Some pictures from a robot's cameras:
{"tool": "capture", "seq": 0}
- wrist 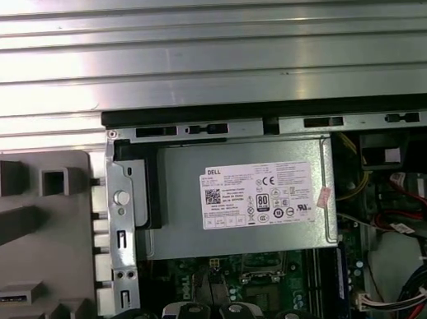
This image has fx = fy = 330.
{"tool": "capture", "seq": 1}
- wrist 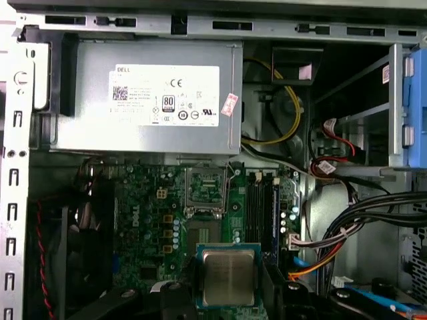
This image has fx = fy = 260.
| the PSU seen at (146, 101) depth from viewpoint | 18.4 cm |
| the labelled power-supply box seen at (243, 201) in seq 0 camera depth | 22.4 cm |
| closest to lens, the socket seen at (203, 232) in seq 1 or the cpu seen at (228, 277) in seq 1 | the cpu |
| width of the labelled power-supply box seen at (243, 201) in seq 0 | 7.8 cm |
